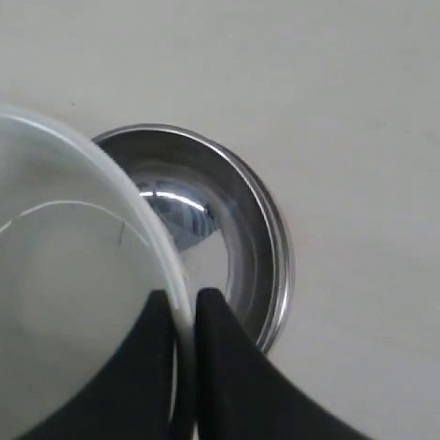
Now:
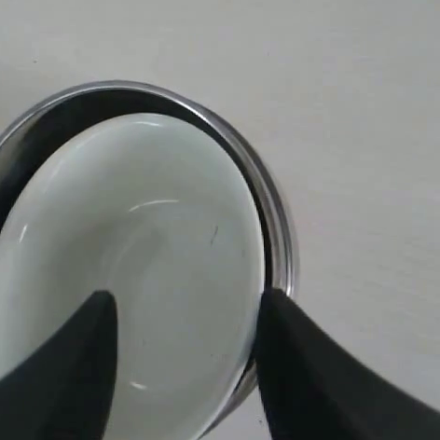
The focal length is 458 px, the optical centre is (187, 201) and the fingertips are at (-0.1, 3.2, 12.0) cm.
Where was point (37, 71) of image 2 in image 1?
[76, 111]
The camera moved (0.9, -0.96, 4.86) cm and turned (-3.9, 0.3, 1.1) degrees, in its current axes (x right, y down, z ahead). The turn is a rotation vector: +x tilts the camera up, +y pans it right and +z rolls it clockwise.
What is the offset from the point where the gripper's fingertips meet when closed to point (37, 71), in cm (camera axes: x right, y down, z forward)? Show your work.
Match in image 1: (76, 111)
Lens distortion: small
Without the rotation = (76, 111) rotated by (3.9, -0.3, -1.1) degrees = (70, 80)
Disparity in x = 70 - 37 = 33 px
Pixels from centre = 70 - 187 = -117 px
Depth = (focal length × move right - pixels from centre × move ahead) / disparity = (458 × 0.9 - (-117) × 4.86) / 33 = (412.2 - (-568.62)) / 33 = 980.82 / 33 = 29.7 cm
Right of the camera ≈ -9.6 cm
Down from the camera ≈ -8.3 cm
From the fingertips = (right, down, depth) - fingertips = (-9.6, -8.3, 29.7) - (-0.1, 3.2, 12.0) = (-9.5, -11.5, 17.7) cm
Between the fingers? no
